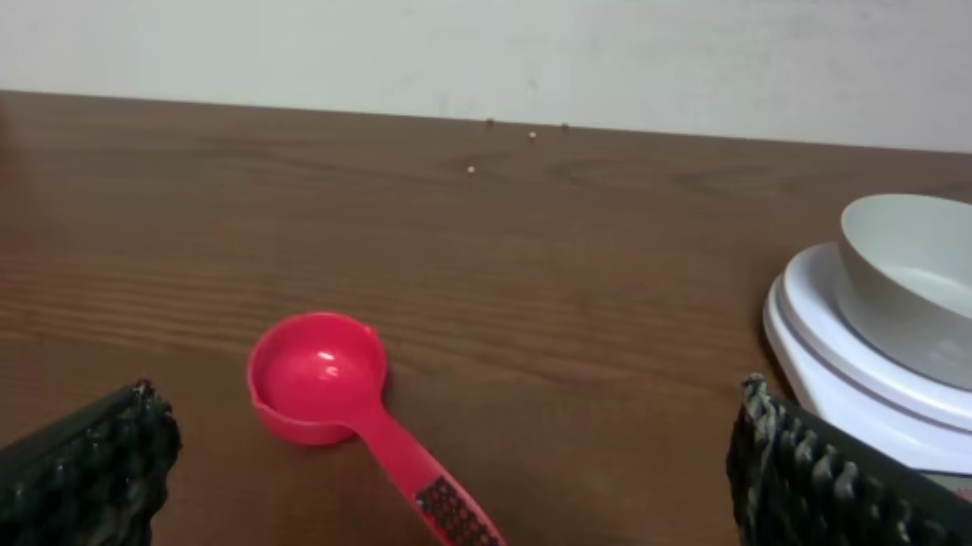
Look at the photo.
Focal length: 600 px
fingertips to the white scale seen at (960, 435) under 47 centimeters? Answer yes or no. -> yes
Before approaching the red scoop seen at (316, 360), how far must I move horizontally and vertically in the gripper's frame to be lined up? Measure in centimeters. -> To center the red scoop seen at (316, 360) on the tool axis, the gripper moves 7.1 centimeters left and 12.6 centimeters down.
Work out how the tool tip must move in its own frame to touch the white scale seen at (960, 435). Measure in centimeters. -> Move 22.8 centimeters right, 13.5 centimeters down and 12.6 centimeters forward.
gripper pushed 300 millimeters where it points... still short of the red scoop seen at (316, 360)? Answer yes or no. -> no
